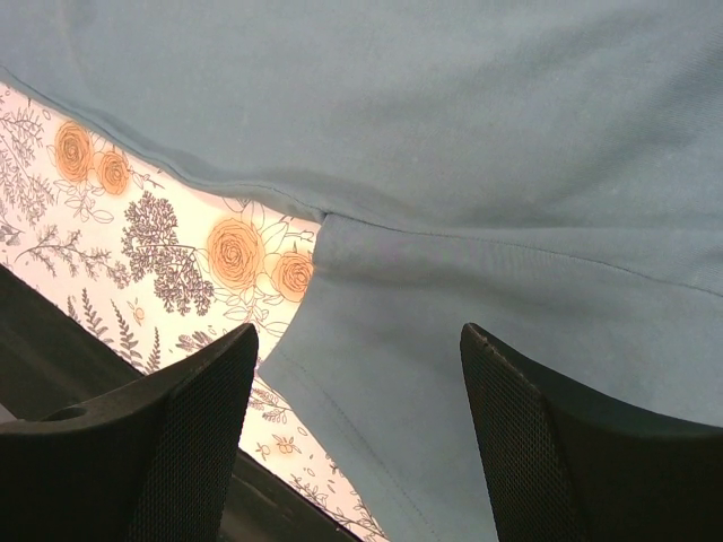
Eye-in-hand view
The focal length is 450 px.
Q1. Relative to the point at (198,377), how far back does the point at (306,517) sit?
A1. about 6.0 in

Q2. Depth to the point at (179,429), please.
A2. about 3.4 in

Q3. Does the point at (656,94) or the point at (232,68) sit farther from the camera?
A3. the point at (232,68)

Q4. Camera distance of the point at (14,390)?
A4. about 14.4 in

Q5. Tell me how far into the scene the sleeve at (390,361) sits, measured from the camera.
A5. about 8.4 in

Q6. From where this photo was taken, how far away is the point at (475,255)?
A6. about 7.4 in

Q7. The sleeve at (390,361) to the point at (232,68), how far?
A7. about 6.7 in

